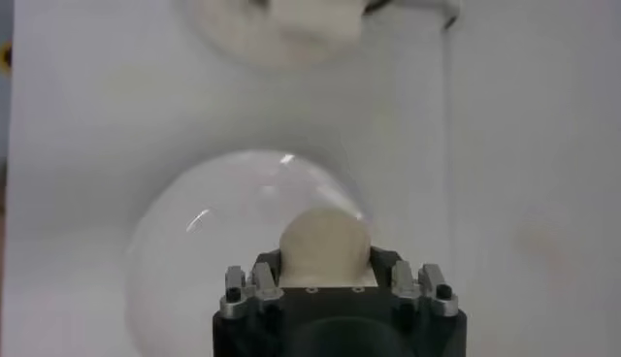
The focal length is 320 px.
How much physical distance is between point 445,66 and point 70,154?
557mm

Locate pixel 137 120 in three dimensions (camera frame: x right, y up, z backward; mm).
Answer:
(-211, 76, -381)

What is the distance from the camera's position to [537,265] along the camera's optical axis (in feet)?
1.31

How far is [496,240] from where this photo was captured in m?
0.46

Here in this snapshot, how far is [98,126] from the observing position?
14.44 inches

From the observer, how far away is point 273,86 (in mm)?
438

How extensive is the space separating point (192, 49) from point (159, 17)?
53 millimetres

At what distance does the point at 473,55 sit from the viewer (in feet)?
1.67

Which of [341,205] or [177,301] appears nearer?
[177,301]

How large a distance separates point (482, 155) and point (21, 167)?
58.9 cm

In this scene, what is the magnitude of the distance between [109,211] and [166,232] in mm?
67

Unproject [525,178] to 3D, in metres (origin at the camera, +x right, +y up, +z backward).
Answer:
(0.281, 0.008, -0.419)

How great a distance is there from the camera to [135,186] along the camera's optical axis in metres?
0.38

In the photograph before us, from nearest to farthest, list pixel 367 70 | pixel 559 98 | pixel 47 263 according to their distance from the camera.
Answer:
pixel 47 263 → pixel 559 98 → pixel 367 70

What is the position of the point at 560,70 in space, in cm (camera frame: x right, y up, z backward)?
(30.1, 13.9, -38.5)

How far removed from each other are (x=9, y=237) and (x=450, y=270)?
58.3cm

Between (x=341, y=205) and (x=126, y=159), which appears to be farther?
(x=341, y=205)

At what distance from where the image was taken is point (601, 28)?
354 millimetres

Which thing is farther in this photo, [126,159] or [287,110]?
[287,110]

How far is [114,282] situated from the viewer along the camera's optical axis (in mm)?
364

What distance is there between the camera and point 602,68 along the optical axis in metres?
0.35

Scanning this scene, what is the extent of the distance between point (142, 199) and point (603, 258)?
20.36 inches

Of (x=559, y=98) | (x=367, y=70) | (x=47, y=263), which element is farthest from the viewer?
(x=367, y=70)
